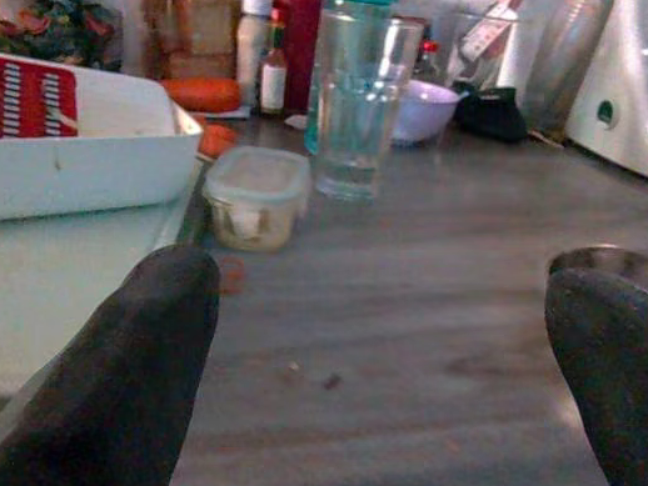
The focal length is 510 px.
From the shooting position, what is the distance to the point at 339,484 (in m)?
0.20

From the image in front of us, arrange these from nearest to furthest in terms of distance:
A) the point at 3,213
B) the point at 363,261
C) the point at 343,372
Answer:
the point at 343,372
the point at 3,213
the point at 363,261

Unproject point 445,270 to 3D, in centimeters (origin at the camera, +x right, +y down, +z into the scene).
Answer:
(8.7, 2.0, 35.8)

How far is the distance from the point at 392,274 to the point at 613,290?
10.37 inches

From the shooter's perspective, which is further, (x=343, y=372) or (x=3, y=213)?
(x=3, y=213)

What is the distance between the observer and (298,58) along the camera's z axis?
637mm

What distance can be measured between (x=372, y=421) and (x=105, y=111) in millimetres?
266

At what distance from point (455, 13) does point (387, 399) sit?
67.0 centimetres

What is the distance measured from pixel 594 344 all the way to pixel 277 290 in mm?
244

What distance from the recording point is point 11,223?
30.2cm

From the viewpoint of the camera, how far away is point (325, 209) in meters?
0.42

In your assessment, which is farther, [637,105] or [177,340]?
[637,105]

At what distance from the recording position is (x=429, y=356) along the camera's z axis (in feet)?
0.89

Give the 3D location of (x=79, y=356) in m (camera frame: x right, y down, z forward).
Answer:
(-0.031, 0.015, 0.065)

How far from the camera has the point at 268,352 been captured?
0.26 m

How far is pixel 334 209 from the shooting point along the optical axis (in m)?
0.43

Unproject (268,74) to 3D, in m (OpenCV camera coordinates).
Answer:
(-0.068, -0.206, 0.620)

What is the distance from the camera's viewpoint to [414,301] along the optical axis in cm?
31.8

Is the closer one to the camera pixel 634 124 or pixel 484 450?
pixel 484 450

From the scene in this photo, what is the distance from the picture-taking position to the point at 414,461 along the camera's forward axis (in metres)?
0.21

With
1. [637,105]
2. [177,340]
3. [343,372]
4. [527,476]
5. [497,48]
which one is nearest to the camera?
[177,340]

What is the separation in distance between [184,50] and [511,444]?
1.906ft

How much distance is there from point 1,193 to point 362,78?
25.9 centimetres
